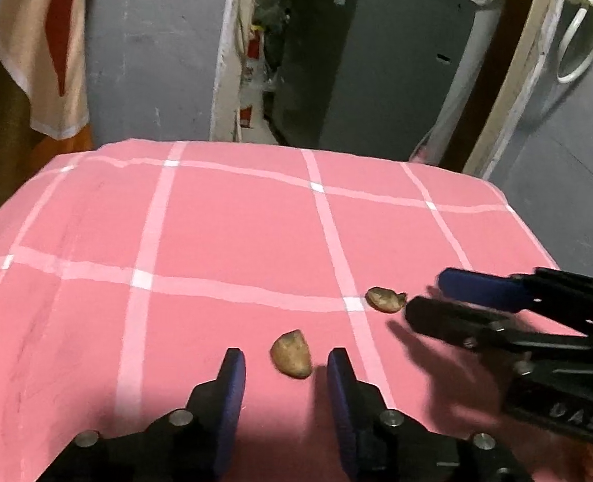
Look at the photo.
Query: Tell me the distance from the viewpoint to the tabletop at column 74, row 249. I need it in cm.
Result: 12.6 cm.
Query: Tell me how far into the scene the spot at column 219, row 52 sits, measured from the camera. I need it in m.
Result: 0.457 m.
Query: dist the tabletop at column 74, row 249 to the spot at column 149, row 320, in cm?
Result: 5.5 cm.
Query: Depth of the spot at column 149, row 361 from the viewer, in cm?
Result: 10.7 cm.
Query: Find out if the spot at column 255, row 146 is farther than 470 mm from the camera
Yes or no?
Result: No.
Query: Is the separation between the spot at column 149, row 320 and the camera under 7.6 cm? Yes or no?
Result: No.
